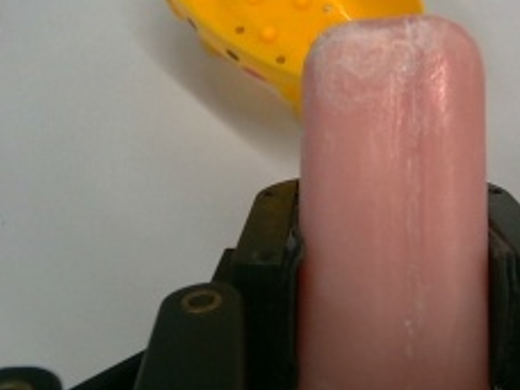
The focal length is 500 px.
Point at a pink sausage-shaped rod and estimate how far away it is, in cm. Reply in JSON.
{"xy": [393, 309], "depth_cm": 7.4}
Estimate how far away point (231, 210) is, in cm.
21.2
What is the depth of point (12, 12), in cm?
24.8
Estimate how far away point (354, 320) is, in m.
0.075
